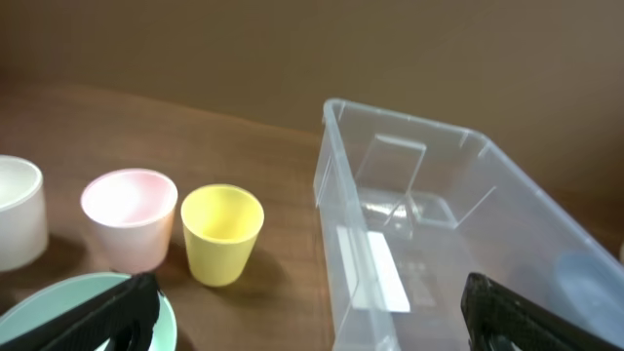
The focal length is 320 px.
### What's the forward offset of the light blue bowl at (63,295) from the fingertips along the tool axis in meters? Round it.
0.11

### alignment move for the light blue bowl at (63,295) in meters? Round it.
0.19 left, then 0.12 down

